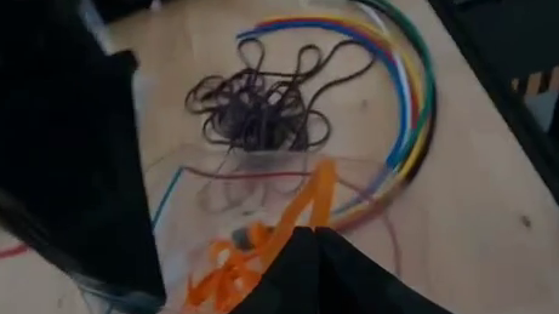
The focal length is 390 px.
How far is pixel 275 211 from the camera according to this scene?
0.32 meters

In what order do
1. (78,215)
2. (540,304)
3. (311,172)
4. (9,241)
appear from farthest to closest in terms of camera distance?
(9,241) > (311,172) > (540,304) > (78,215)

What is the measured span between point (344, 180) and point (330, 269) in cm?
23.9

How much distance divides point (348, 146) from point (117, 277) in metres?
0.25

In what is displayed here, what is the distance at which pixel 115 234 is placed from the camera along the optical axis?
0.374 feet

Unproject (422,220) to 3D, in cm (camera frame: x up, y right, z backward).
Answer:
(-4.7, 10.5, -28.5)

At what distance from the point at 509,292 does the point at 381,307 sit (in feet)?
0.77

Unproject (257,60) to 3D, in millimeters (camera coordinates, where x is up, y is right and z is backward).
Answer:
(100, -23, -413)

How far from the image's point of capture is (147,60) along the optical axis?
46.5cm

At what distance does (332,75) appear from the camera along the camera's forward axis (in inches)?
14.85

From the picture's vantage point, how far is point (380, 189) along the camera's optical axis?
0.30 m

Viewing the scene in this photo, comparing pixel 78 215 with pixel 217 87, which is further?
pixel 217 87

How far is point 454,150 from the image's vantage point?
1.005ft

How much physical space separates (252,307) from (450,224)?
251 mm

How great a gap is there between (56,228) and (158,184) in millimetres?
269

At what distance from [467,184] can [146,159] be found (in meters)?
0.29

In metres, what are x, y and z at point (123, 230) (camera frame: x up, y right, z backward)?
(-0.022, -0.046, -0.116)

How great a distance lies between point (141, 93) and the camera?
0.44 meters

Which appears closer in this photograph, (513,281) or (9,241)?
(513,281)

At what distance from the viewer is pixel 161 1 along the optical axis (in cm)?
51.6

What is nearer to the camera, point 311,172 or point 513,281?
point 513,281

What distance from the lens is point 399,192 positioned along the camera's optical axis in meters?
0.30

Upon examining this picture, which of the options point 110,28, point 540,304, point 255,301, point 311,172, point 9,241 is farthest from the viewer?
point 110,28
